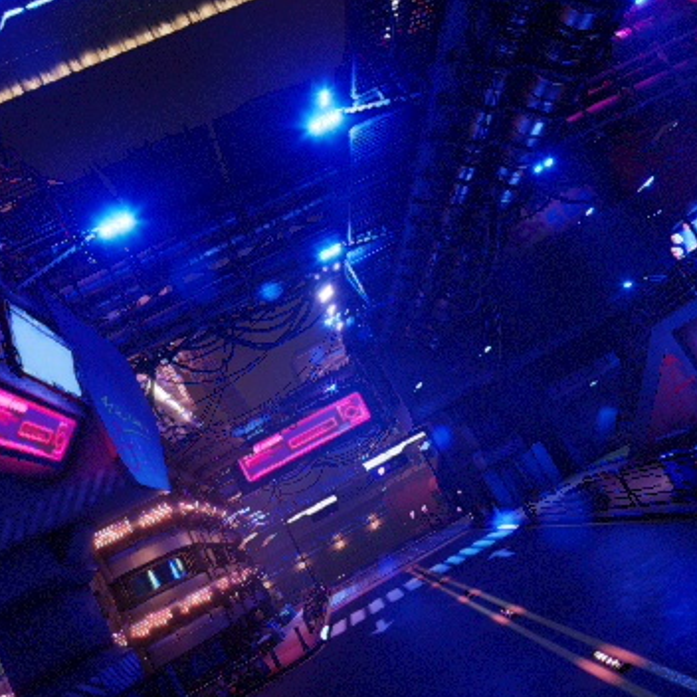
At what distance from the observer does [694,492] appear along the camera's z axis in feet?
52.8

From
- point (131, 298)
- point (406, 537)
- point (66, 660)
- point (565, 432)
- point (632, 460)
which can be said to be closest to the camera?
point (66, 660)

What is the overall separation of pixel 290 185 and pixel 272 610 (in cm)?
3332

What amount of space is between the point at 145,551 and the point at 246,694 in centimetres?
949

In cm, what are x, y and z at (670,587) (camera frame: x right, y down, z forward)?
(597, 444, 1123)

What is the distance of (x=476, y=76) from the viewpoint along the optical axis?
55.8 ft

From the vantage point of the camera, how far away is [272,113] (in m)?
25.7

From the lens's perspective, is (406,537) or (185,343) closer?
(185,343)

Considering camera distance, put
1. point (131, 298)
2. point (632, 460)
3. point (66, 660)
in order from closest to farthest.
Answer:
point (66, 660) → point (131, 298) → point (632, 460)

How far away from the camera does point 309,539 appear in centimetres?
7627

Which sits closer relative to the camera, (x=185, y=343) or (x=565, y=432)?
(x=185, y=343)

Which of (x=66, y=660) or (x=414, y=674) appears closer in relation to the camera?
(x=414, y=674)

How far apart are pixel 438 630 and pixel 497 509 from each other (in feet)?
56.5

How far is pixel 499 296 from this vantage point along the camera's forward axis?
40.4m

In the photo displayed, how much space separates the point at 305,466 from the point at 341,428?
15.4ft

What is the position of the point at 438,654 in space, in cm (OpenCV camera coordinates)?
(229, 774, 1537)

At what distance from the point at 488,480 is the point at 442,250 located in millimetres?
16784

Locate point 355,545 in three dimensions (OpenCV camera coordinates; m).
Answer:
(1.02, 24.56, 76.75)

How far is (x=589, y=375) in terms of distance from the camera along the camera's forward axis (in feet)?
126

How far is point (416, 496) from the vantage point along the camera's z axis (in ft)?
255

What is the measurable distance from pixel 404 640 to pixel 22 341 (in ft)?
44.9

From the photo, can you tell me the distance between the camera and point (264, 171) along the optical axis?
28.3 metres

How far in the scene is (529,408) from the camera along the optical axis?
39611mm
